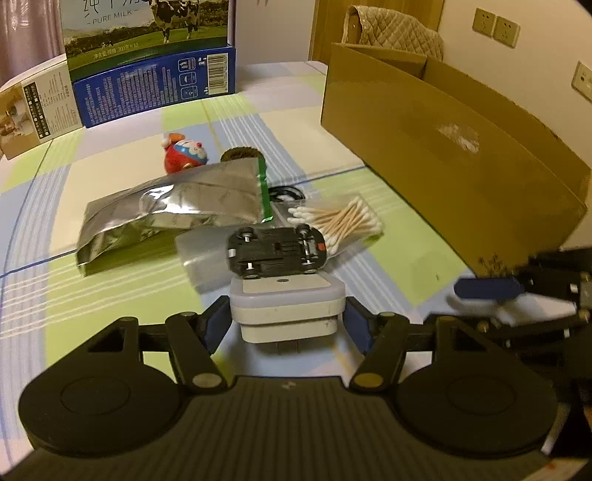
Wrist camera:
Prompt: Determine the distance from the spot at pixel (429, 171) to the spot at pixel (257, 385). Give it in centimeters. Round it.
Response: 25

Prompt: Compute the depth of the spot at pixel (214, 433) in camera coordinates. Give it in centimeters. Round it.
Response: 4

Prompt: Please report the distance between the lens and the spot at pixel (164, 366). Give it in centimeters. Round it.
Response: 15

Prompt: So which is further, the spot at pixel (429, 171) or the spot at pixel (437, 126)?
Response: spot at pixel (429, 171)

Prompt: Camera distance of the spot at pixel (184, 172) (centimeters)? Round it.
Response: 21

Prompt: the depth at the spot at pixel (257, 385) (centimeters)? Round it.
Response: 6

